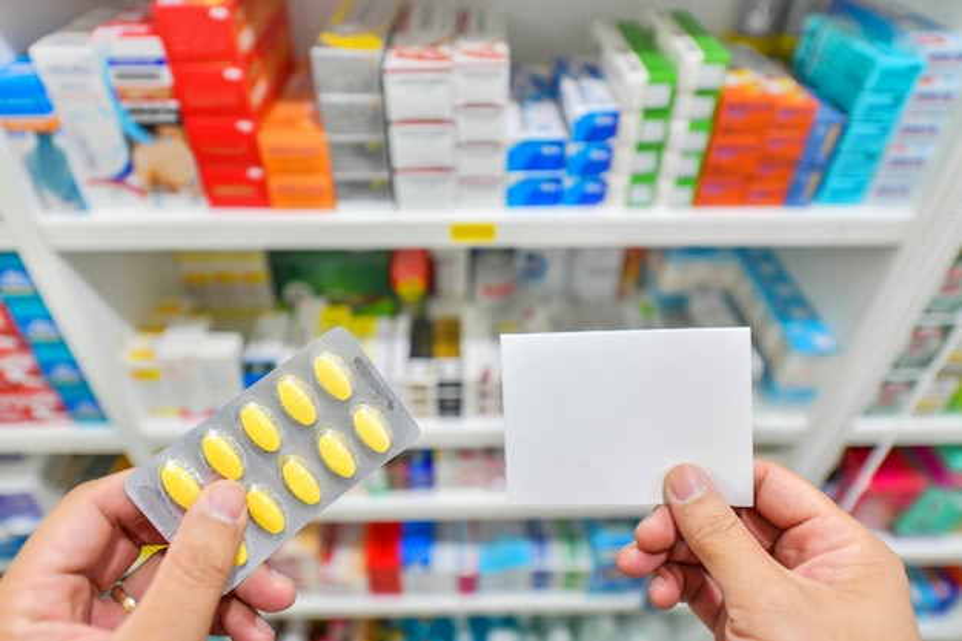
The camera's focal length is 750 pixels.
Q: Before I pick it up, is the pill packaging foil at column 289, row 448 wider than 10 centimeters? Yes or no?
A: No.
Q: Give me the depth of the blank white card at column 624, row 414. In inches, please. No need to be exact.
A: 11 inches.
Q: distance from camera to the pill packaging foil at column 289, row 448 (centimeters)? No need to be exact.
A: 27 centimeters.
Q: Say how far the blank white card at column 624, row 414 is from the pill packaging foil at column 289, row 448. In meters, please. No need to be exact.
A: 0.12 meters.
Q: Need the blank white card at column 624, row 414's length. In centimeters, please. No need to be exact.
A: 9 centimeters.
